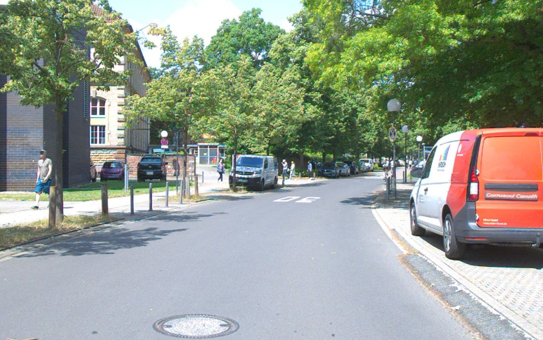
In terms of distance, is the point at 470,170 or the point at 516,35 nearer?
the point at 470,170

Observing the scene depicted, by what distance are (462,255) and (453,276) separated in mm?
1292

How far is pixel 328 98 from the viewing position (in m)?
58.0

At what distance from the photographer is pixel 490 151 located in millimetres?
8313

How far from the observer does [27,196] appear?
24019 mm

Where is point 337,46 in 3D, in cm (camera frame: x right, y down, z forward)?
(247, -439, 2319)

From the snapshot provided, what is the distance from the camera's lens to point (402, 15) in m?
18.2

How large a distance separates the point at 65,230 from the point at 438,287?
8366mm

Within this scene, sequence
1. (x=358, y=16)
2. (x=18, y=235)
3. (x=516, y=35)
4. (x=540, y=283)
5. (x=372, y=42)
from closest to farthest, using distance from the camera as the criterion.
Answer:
(x=540, y=283), (x=18, y=235), (x=372, y=42), (x=516, y=35), (x=358, y=16)

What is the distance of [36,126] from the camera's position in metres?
26.9

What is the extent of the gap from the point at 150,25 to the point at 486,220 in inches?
394

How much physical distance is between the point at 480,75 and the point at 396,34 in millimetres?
4453

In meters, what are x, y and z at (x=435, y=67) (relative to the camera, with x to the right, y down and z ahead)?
(5.67, -3.38, 21.60)

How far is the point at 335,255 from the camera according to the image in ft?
32.6

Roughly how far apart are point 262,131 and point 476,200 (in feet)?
95.3

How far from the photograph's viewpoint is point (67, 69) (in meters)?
15.1

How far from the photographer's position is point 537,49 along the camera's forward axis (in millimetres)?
20087

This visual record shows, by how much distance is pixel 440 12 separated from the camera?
21.3m

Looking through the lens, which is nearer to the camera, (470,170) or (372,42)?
(470,170)

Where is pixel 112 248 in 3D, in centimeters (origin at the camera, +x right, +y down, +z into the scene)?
(-272, 128, 1057)

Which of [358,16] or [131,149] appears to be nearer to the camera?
[358,16]

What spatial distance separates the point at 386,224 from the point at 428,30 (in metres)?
6.01

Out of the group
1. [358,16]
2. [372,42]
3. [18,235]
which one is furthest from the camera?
[358,16]
